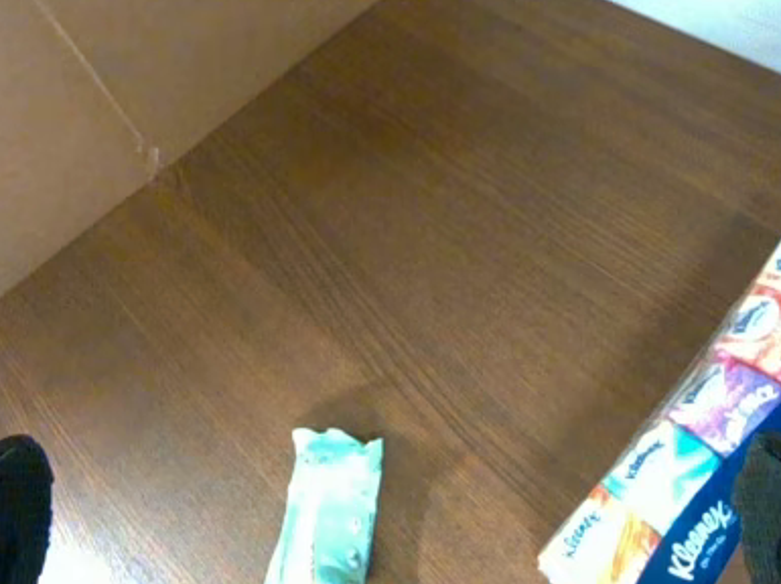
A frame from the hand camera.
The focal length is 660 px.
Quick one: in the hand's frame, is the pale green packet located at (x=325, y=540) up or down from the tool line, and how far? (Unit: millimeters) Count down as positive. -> 253
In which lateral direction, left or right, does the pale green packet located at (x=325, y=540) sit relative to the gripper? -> left
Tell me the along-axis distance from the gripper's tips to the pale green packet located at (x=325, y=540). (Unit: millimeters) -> 194
